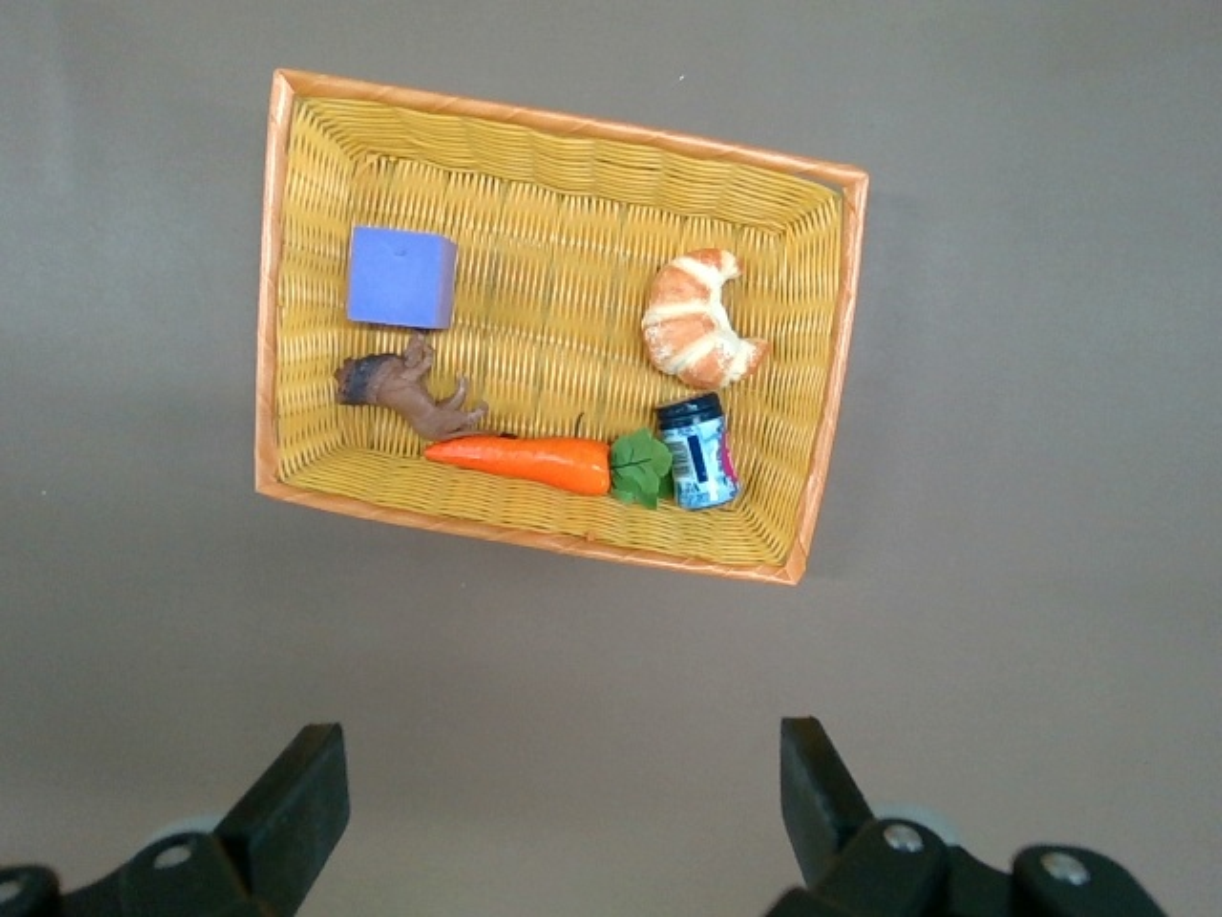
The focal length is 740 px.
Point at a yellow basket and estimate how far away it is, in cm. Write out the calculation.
Pixel: (554, 230)
Opposite edges: (261, 283), (843, 379)
Apparent size = √((843 - 261)² + (379 - 283)²) = 590 px
Real size ≈ 39.9 cm
Depth = focal length × real size / apparent size = 740 × 39.9 / 590 = 50.0 cm
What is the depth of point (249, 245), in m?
0.55
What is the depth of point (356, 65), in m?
0.54
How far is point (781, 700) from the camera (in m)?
0.61
